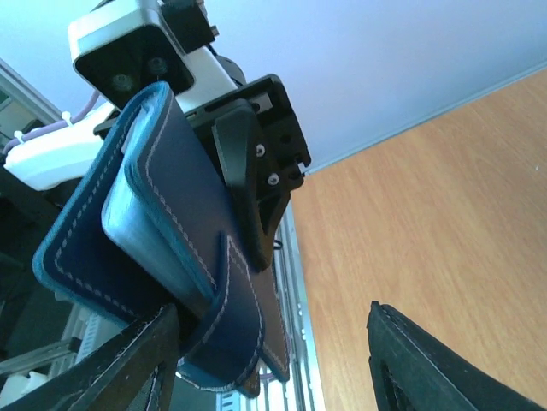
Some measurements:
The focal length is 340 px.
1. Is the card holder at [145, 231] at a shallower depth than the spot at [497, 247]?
yep
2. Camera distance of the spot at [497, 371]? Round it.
37 cm
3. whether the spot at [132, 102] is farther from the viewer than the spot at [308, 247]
nope
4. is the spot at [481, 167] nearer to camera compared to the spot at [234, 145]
nope
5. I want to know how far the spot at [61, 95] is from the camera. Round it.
64 cm
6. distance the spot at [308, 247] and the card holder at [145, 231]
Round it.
55 cm
